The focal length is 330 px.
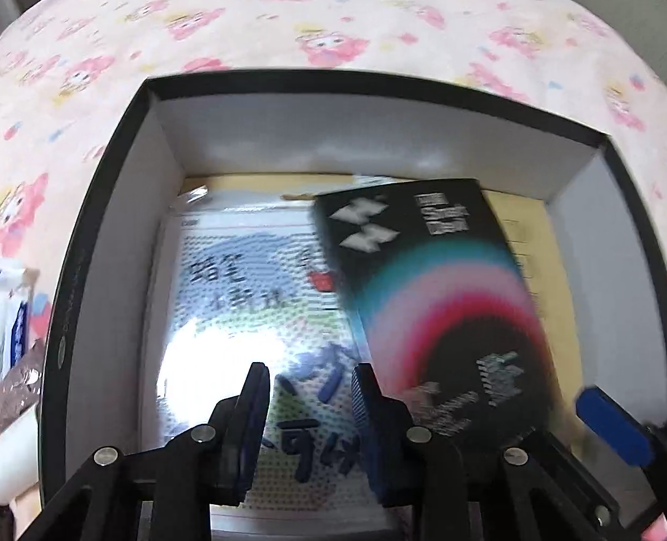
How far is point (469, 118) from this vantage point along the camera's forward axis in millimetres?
167

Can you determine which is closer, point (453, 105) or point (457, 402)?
point (457, 402)

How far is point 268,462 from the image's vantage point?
13.2 cm

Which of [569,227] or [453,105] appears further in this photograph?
[569,227]

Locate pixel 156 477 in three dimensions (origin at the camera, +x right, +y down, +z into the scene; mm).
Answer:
(-39, 46, 55)

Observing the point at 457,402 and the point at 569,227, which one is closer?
the point at 457,402

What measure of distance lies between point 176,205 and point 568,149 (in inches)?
10.50

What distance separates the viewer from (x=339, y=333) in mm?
156

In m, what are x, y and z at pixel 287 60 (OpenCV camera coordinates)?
(-0.043, -0.219, 0.288)

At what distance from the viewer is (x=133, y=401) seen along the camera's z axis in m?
0.137

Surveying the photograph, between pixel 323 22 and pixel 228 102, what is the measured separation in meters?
0.289

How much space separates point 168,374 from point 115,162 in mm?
111

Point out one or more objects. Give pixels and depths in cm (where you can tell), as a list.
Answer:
- glossy printed packet (224,315): 15.7 cm
- white tube (3,461)
- black-rimmed box (107,240): 12.7 cm
- pink cartoon-print bedspread (256,11): 33.6 cm

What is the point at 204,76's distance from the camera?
14.2 cm

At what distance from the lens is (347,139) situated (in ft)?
0.625

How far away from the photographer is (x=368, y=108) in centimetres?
16.7

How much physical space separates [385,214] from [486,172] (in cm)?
11.0

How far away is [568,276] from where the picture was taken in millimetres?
203
